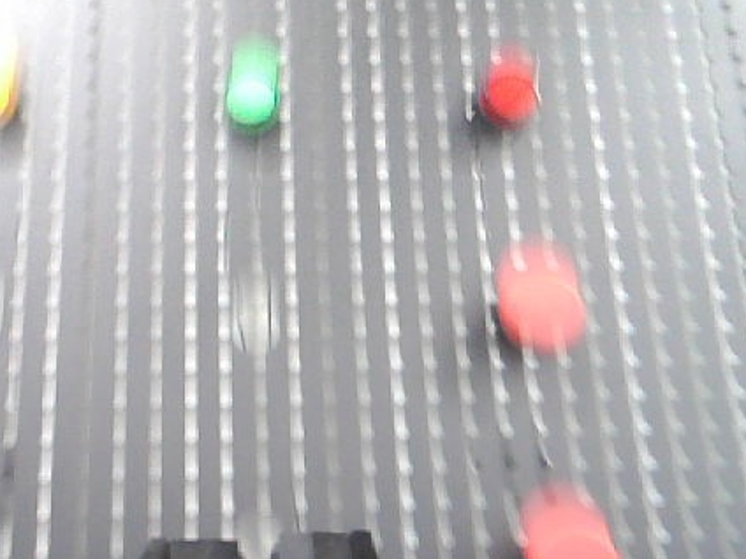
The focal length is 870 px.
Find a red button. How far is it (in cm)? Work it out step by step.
Location: (541, 297)
Edges: (497, 300), (581, 294)
Size in the image = sqrt((581 - 497)^2 + (300 - 294)^2) = 84 px
True size ≈ 3.5 cm
Depth = focal length * true size / size in the image = 870 * 3.5 / 84 = 36.2 cm
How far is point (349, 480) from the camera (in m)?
0.377
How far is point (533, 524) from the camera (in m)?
0.368
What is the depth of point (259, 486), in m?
0.376
